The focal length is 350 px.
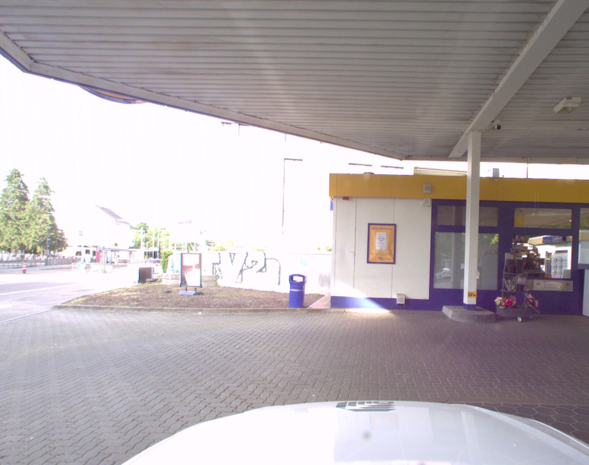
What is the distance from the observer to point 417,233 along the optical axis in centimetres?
893

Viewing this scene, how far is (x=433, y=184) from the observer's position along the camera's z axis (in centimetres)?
885

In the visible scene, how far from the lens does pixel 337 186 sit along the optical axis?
30.8ft

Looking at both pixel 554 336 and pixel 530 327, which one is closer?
pixel 554 336

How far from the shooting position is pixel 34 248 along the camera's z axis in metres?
83.9

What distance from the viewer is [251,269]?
1771 cm

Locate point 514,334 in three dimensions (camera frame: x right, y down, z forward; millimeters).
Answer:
(4189, 1899, 5945)

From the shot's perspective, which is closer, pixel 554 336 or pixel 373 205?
pixel 554 336

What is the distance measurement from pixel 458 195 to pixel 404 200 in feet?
4.60

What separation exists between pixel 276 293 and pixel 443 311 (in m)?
8.53

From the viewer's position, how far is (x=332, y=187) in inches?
370

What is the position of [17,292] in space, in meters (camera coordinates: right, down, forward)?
(-12.53, 2.87, 18.94)

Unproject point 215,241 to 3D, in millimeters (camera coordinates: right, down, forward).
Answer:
(-7853, 1054, 39428)

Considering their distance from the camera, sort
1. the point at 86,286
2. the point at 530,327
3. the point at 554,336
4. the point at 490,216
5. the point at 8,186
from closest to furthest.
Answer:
1. the point at 554,336
2. the point at 530,327
3. the point at 490,216
4. the point at 86,286
5. the point at 8,186

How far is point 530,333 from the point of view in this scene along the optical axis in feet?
19.9

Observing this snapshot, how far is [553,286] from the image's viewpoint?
802 centimetres

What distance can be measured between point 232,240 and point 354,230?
32.6 metres

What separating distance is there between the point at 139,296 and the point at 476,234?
11.4 metres

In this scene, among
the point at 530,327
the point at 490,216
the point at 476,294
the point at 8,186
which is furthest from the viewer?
the point at 8,186

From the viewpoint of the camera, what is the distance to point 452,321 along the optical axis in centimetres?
720

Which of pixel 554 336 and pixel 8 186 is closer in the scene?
pixel 554 336

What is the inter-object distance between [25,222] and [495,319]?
8475 centimetres

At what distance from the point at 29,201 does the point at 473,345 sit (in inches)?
3297
